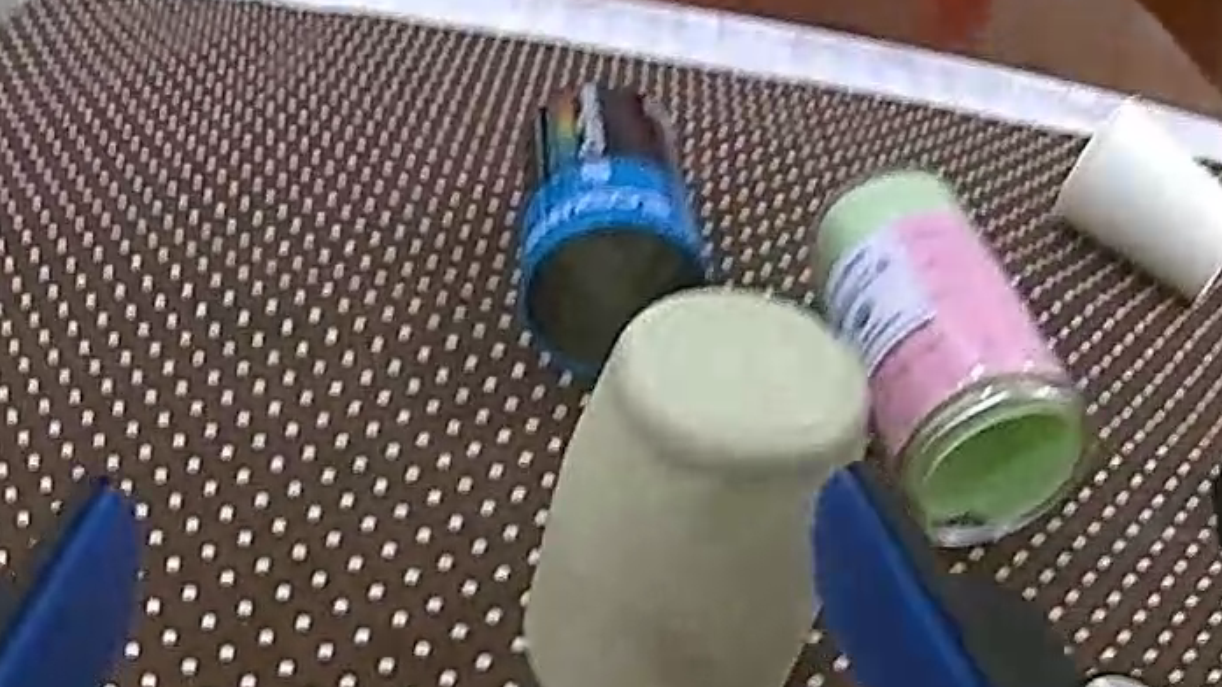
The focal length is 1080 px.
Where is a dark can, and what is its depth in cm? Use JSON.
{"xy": [612, 237], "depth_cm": 36.0}
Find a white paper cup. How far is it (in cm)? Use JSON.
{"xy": [1138, 190], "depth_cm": 44.3}
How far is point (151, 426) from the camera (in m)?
0.35
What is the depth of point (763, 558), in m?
0.23
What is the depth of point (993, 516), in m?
0.32
